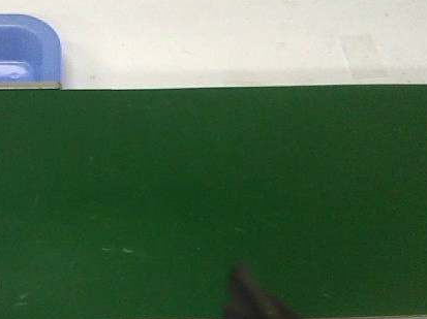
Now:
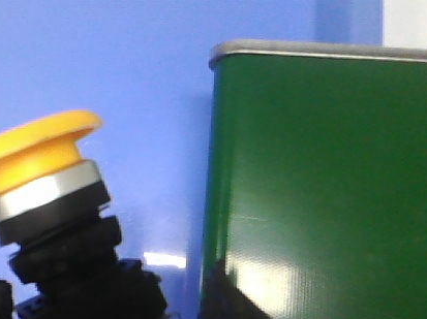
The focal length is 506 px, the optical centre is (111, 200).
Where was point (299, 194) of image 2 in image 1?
out of view
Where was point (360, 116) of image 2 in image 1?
[21, 118]
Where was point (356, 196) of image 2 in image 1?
[18, 161]
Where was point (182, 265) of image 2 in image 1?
out of view
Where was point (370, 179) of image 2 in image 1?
[26, 151]
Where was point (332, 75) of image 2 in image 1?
[5, 99]
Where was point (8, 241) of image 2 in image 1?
out of view
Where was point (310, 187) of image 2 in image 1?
out of view
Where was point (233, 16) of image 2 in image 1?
out of view
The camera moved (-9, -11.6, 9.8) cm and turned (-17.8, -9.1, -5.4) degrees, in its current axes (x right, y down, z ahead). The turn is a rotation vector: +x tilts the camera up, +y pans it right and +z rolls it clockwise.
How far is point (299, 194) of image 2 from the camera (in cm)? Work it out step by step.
In image 1: out of view, so can't triangulate
Depth by eye ≈ 18.8 cm
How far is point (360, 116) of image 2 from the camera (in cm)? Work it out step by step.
In image 1: (21, 118)
Lens distortion: small
With the camera's turn undone = (21, 118) rotated by (17.8, 9.1, 5.4) degrees = (114, -61)
Disparity in x = 114 - 360 = -246 px
Pixels from centre = 114 - 111 = 3 px
Depth = (focal length * move right - pixels from centre * move ahead) / disparity = (506 * (-9) - 3 * 9.8) / (-246) = (-4554 - 29.4) / (-246) = -4583.4 / (-246) = 18.6 cm
